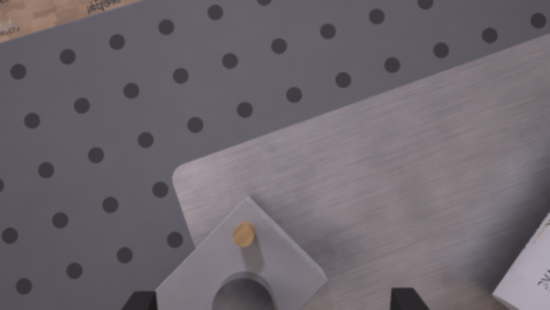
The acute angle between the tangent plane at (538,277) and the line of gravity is 21°.
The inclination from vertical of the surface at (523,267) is 1°.
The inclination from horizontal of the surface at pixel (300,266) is 0°.
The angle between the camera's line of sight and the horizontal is 88°.
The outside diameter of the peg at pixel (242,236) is 1 cm.
